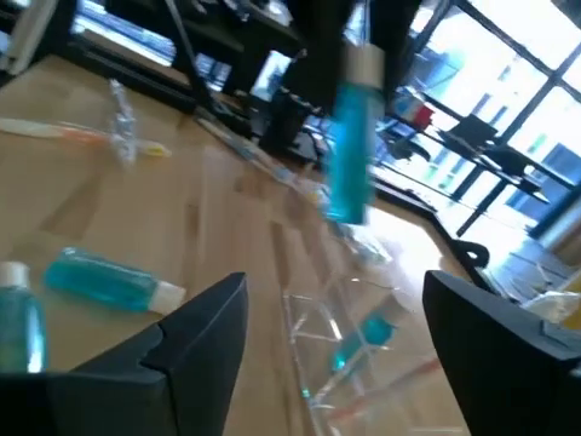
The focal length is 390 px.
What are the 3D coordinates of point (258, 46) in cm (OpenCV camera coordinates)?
(-7.6, -41.0, 93.9)

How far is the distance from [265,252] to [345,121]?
26.1 centimetres

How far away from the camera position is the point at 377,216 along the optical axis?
0.69 metres

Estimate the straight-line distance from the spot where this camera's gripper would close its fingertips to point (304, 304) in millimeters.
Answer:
295

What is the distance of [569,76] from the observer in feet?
12.19

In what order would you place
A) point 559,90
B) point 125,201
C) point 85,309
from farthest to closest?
point 559,90, point 125,201, point 85,309

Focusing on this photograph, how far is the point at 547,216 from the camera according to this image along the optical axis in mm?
4433

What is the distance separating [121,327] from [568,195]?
5229 mm

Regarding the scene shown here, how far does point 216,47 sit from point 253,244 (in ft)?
2.18

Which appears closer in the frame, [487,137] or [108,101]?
[108,101]

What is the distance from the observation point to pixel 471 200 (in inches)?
146.05

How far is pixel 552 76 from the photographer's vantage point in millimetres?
3701

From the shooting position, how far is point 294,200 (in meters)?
0.57

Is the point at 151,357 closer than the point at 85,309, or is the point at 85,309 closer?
the point at 151,357

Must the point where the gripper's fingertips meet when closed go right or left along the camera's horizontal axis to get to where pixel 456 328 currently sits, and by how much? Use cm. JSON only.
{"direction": "right", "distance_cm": 2.2}

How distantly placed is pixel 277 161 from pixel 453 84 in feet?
11.73

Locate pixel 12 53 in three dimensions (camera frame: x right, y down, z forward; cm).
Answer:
(-32.1, -19.0, 46.1)

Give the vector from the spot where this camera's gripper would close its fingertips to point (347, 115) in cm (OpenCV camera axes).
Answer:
(1.3, -6.8, 8.1)

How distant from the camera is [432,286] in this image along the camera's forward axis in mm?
99

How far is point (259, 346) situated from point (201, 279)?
0.08 metres

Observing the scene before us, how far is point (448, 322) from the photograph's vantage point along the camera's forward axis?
90 mm

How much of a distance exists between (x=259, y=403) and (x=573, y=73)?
15.346 feet

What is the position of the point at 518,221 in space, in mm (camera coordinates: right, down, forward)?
(2648, 35, 4426)

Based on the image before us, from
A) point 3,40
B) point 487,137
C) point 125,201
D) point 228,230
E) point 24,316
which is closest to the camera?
point 24,316

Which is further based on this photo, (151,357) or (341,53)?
(341,53)

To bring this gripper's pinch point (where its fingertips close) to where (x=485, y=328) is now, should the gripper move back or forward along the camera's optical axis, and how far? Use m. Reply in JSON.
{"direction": "back", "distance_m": 0.033}

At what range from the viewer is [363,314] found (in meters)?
0.43
